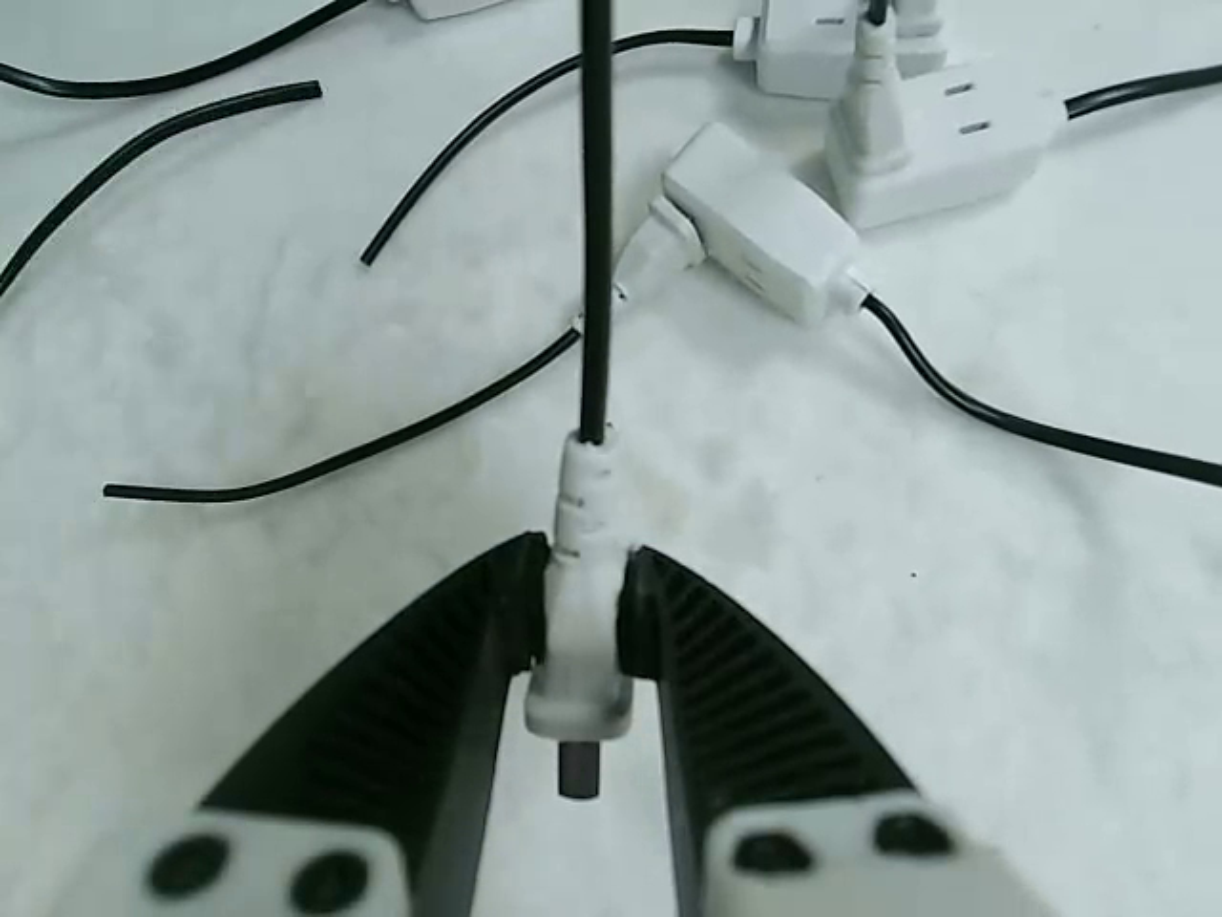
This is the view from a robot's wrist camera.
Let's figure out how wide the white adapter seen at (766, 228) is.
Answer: Looks like 27 millimetres.
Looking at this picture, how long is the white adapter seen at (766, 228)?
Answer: 56 millimetres.
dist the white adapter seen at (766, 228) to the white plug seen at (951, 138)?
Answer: Straight line: 52 millimetres.
